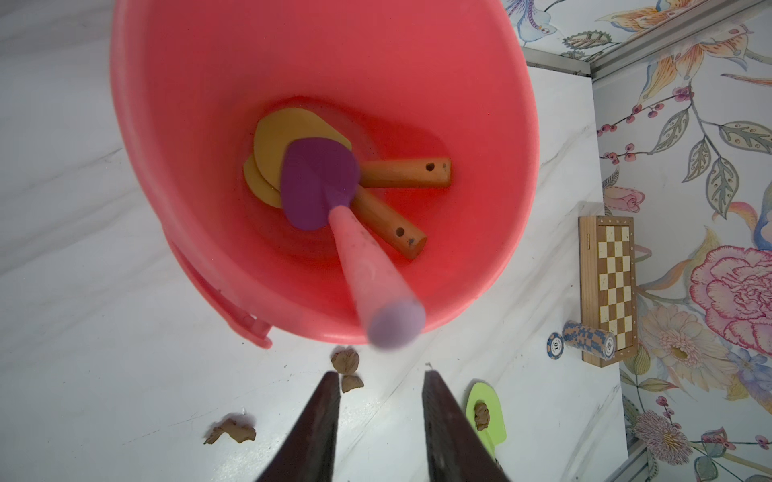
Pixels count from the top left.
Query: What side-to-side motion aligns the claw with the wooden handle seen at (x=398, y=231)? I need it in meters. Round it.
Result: It comes to 0.01 m to the right.
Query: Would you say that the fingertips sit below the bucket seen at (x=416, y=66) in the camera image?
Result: Yes.
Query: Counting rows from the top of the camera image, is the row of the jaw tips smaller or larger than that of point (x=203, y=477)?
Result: The row number is smaller for the jaw tips.
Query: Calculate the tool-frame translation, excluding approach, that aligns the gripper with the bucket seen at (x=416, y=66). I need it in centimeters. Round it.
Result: Move the gripper 3 cm to the right and 10 cm up.
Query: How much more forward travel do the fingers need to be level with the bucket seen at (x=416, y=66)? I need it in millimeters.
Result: It's 180 mm.
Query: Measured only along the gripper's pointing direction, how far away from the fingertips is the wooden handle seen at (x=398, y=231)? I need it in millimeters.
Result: Roughly 101 mm ahead of the tips.
